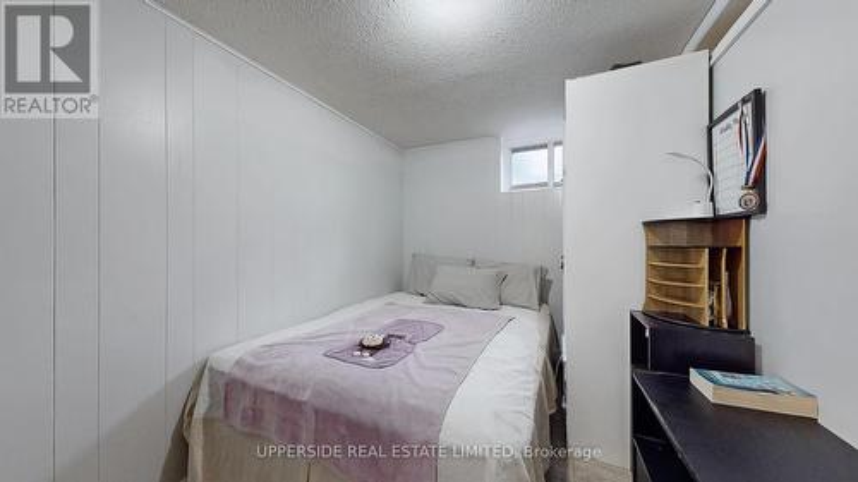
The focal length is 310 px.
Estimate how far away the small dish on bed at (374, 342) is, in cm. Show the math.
Endpoints: (359, 341), (389, 341)
Actual span ≈ 16.1 cm
Span in the image = 389 − 359 = 30 px
Distance = focal length × actual span / span in the image = 310 × 16.1 / 30 = 166.4 cm
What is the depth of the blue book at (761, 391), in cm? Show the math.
Endpoints: (690, 381), (818, 401)
Actual span ≈ 37.4 cm
Span in the image = √((818 − 690)² + (401 − 381)²) = 130 px
Distance = focal length × actual span / span in the image = 310 × 37.4 / 130 = 89.2 cm
